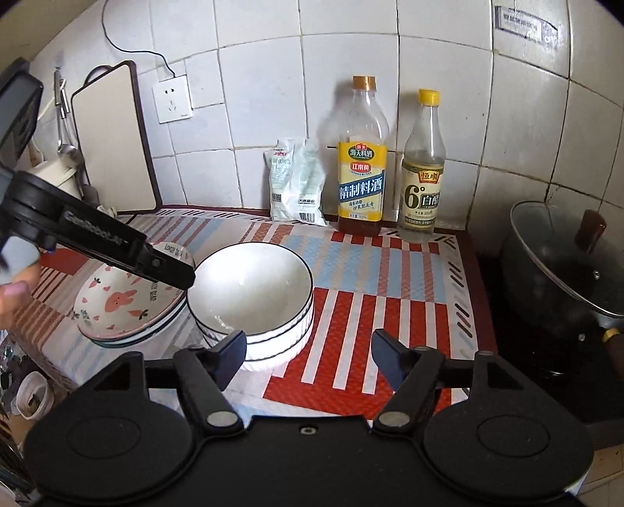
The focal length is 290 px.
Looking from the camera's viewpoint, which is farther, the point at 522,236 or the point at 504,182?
the point at 504,182

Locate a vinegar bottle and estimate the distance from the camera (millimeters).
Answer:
(423, 168), 375 millimeters

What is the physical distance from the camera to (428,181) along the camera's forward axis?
38.5cm

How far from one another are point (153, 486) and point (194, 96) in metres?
0.584

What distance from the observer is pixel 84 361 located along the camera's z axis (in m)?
0.298

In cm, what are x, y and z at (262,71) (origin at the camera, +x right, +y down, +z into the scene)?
(-7.7, -33.6, 39.6)

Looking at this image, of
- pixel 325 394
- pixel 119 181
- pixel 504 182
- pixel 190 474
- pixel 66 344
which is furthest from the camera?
pixel 119 181

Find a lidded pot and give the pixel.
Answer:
(565,265)

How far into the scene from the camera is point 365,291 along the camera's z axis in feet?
1.254

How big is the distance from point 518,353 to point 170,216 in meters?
0.697

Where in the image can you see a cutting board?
[113,140]

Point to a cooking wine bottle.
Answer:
(360, 156)

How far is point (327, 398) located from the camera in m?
0.270

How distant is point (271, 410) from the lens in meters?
0.260

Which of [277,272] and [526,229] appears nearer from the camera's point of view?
[277,272]

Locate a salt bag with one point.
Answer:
[296,183]

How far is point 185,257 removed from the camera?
1.276 ft

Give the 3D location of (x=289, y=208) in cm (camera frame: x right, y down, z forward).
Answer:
(-3.3, -11.0, 49.2)

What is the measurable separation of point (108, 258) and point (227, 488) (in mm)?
129

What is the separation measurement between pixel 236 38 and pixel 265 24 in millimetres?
56

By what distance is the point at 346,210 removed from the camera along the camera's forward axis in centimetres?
45.7

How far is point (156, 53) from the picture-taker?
1.267ft

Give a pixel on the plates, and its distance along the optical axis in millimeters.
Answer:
(124,308), 339 millimeters
